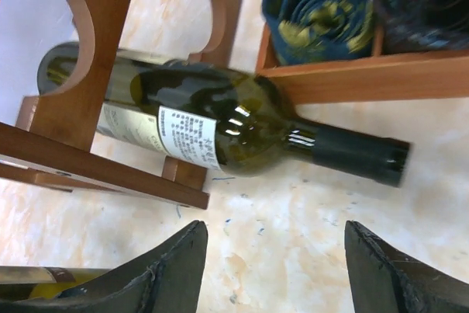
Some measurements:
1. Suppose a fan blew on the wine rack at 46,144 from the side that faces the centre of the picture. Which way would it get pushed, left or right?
Left
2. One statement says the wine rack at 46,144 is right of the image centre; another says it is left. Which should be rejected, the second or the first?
The first
